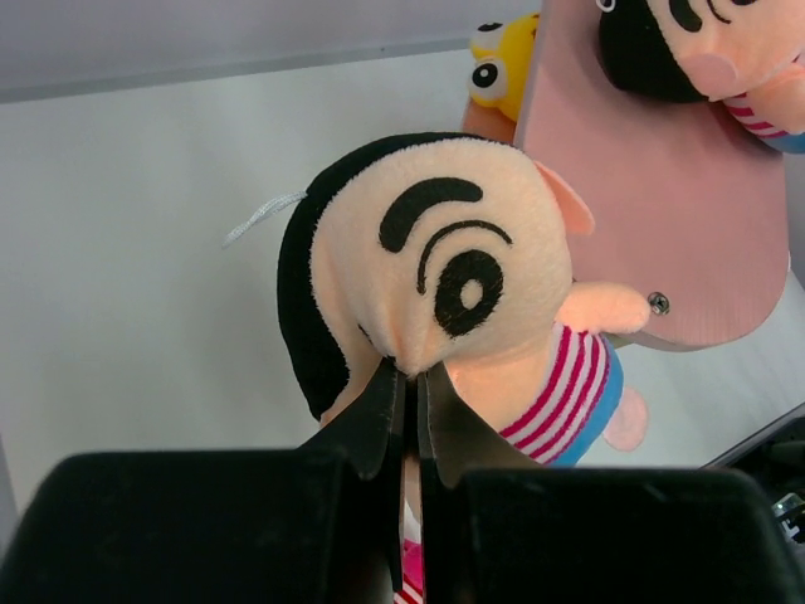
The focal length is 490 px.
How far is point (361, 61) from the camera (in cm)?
70.8
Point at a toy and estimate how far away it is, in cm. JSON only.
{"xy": [425, 257], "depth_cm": 12.6}
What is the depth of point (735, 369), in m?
0.720
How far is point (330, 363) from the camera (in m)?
0.143
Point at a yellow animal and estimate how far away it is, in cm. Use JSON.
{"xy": [501, 47], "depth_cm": 43.4}
